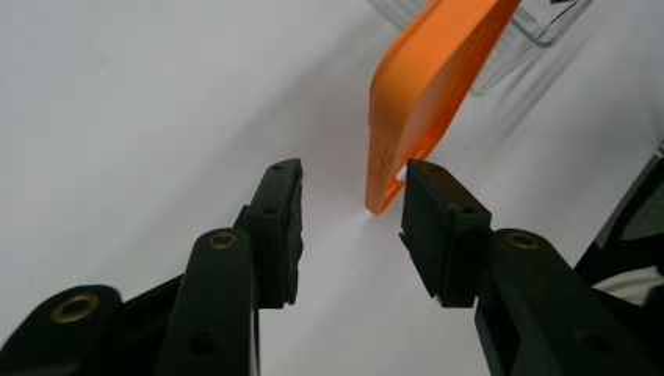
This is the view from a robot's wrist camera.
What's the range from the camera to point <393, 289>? around 240 mm
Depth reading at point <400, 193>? around 252 mm
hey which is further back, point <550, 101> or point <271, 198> point <550, 101>
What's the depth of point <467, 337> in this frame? around 240 mm
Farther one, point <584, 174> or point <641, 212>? point <641, 212>
